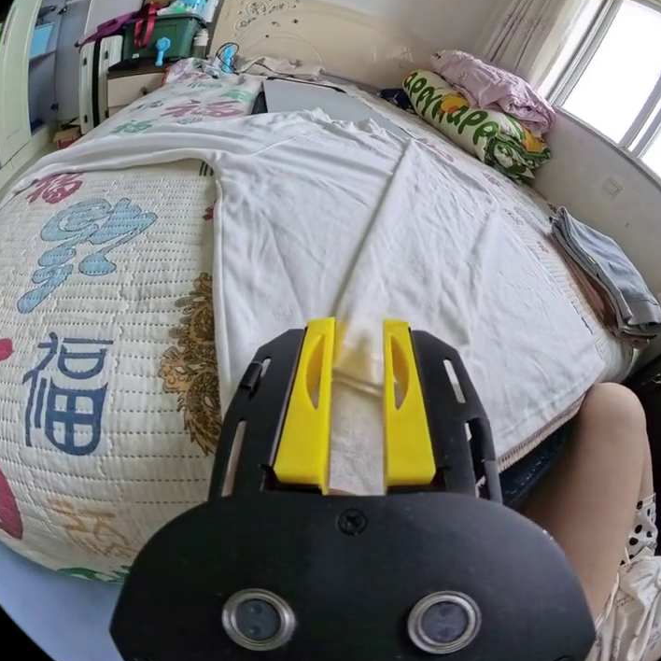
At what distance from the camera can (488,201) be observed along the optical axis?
1.499 ft

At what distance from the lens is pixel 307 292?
8.35 inches

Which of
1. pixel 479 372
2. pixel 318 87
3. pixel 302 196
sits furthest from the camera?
pixel 318 87

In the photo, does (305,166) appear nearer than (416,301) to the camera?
No

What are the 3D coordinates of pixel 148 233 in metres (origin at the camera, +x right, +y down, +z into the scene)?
(-0.193, -0.097, 0.229)

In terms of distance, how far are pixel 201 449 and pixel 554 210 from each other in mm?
1773

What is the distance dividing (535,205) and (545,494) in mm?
1243

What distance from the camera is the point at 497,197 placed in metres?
0.635

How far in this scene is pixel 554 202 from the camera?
1.088 meters

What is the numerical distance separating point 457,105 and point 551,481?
5.564ft

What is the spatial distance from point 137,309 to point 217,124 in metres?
0.476

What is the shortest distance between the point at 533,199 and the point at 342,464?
4.999ft

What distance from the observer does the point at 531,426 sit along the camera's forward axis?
0.202 meters

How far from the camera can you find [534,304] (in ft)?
0.985

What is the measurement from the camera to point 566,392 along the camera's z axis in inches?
9.16

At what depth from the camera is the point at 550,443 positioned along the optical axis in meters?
0.224

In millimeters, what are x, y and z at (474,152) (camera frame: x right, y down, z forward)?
(737, -929, 1039)

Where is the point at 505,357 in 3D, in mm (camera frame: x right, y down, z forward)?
(177, 29, 229)

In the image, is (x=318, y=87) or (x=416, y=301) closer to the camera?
(x=416, y=301)

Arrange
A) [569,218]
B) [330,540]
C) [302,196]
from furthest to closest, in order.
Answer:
[569,218] → [302,196] → [330,540]

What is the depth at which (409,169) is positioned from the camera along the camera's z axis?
426mm

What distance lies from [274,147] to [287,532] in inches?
18.93
